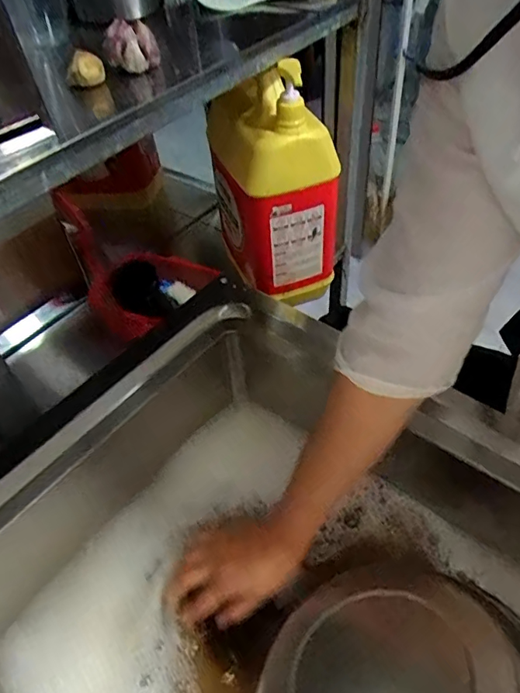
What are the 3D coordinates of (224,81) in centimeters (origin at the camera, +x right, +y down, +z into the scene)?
(-3.7, -28.2, 52.8)

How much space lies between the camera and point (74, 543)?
1.852 feet

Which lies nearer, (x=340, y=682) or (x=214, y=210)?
(x=340, y=682)

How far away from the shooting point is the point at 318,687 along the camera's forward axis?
0.41 meters

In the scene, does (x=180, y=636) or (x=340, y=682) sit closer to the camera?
(x=340, y=682)

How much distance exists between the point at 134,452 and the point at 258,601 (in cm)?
21.0

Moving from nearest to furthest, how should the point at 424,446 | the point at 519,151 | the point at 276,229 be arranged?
the point at 519,151
the point at 424,446
the point at 276,229

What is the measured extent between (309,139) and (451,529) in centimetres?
49.5

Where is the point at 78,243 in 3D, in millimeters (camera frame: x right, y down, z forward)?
(-366, -208, 1001)

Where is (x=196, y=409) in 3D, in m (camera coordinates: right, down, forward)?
(-0.078, 0.078, 0.615)

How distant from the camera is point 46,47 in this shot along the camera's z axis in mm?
628

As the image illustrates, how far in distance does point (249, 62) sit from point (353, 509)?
52.1 centimetres

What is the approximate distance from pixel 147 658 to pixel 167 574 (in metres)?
0.08

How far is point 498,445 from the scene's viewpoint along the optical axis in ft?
1.73

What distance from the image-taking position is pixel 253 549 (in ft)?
1.61

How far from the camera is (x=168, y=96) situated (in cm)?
48.2

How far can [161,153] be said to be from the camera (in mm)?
1119

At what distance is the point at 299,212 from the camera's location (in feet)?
2.28

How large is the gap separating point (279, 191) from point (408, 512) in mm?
436

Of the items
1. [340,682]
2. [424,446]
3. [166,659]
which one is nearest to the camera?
[340,682]

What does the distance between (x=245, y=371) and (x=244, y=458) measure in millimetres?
109

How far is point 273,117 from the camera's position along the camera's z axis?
25.88 inches

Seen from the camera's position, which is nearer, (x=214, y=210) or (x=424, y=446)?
(x=424, y=446)
